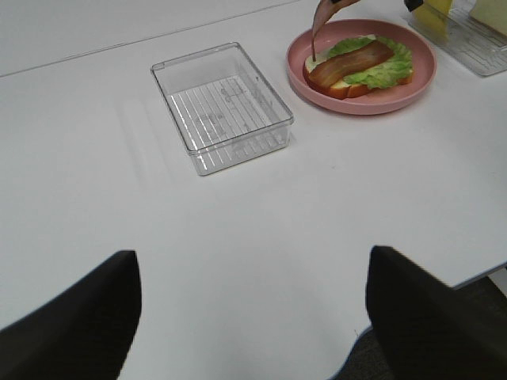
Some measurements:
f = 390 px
### Is it true that the sandwich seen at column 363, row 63 is anywhere but the left half of the image?
Yes.

### Panning which way, right or left, would carry the sandwich out of view before it ever reaches the centre?
Left.

